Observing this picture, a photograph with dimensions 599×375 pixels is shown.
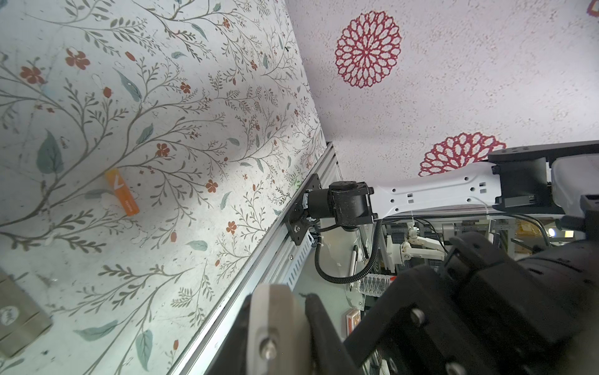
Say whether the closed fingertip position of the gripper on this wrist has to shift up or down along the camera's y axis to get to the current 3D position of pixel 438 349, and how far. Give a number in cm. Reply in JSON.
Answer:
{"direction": "down", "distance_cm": 2.0}

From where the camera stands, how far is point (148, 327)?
203mm

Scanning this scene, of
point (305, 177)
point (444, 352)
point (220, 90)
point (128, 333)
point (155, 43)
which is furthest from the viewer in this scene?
point (305, 177)

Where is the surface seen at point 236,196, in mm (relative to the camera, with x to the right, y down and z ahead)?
(-70, 15, 323)

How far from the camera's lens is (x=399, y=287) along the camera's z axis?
113 millimetres

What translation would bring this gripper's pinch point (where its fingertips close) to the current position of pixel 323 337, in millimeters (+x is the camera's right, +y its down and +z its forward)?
(14, -8, -30)

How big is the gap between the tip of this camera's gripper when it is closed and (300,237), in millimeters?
361

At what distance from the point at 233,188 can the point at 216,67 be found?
0.578 ft

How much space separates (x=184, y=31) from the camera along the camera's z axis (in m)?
0.282

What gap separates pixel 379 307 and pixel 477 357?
0.039m

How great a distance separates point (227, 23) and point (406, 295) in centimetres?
42.9

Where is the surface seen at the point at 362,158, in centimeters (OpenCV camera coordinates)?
(27.8, -8.7, 72.1)

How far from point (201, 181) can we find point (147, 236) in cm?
8.7

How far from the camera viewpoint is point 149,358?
201 millimetres

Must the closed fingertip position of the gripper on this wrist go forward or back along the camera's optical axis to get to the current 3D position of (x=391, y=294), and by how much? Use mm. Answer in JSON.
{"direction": "forward", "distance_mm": 18}

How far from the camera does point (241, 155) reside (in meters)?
0.345

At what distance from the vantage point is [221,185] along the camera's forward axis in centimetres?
30.2

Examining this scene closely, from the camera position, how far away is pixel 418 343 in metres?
0.103

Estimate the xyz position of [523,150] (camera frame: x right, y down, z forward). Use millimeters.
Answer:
(368, -50, 319)

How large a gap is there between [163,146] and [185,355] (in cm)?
21.8

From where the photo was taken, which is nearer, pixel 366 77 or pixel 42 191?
pixel 42 191

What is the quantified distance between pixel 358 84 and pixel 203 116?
0.513 m

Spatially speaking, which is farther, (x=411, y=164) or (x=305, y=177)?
(x=411, y=164)

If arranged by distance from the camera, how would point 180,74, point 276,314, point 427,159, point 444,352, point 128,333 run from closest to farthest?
1. point 276,314
2. point 444,352
3. point 128,333
4. point 180,74
5. point 427,159

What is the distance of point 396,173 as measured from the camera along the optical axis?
696 mm

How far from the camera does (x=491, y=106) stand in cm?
52.1

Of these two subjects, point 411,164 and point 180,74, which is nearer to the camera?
point 180,74
